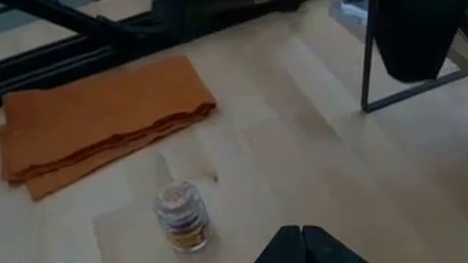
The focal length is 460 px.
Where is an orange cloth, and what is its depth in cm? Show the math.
Pixel: (79, 123)
Endpoints: (2, 157), (191, 64)
Size in pixels = √((191 − 2)² + (157 − 64)²) = 211 px
Real size ≈ 23.7 cm
Distance from the camera = focal length × real size ÷ size in pixels = 460 × 23.7 ÷ 211 = 51.7 cm
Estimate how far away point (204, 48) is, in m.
0.60
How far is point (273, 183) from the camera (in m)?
0.44
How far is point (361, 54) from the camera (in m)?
0.56
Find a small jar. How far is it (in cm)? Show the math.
Pixel: (180, 211)
Endpoints: (162, 228), (204, 207)
Size in pixels = √((204 − 162)² + (228 − 207)²) = 47 px
Real size ≈ 3.8 cm
Distance from the camera = focal length × real size ÷ size in pixels = 460 × 3.8 ÷ 47 = 37.2 cm
